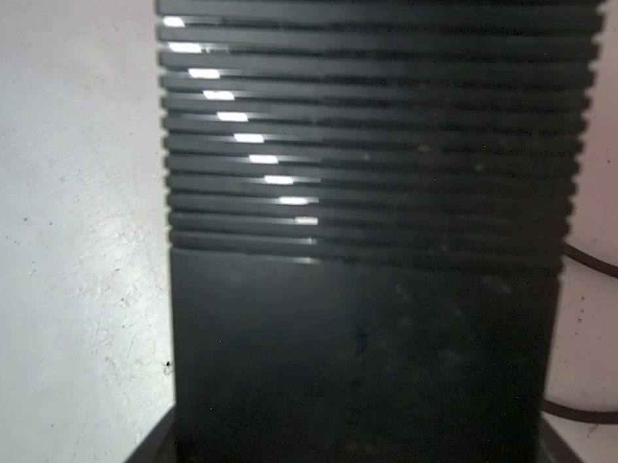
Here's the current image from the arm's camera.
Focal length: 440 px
How far away from the viewer does the black ribbed switch at pixel (370, 92) sit?
around 2.4 in
How far away from the viewer does the point at (177, 35) sit?
around 2.5 in
How far away from the viewer does the point at (343, 106) sit?
around 2.5 in
